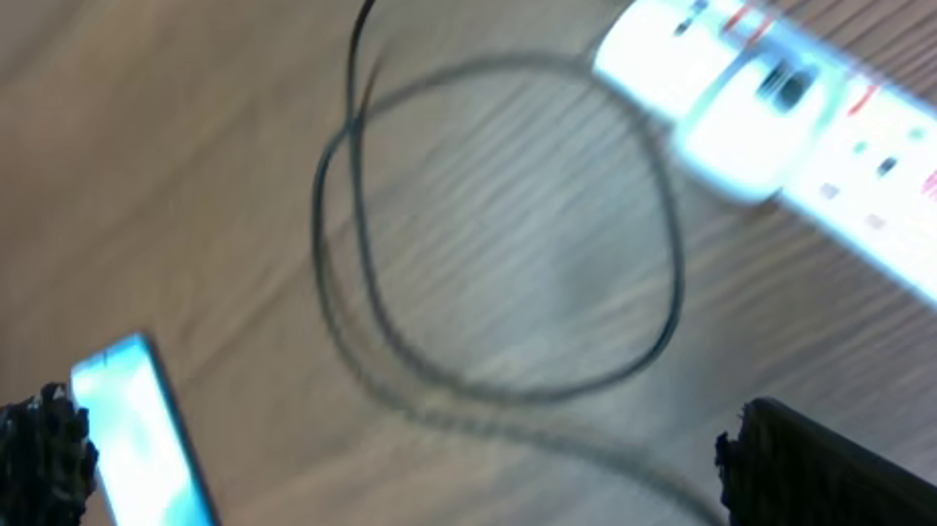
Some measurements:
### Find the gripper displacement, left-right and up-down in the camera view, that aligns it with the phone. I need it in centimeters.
left 17.8 cm, down 28.6 cm

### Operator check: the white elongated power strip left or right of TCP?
right

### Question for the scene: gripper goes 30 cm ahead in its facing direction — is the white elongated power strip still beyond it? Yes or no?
no

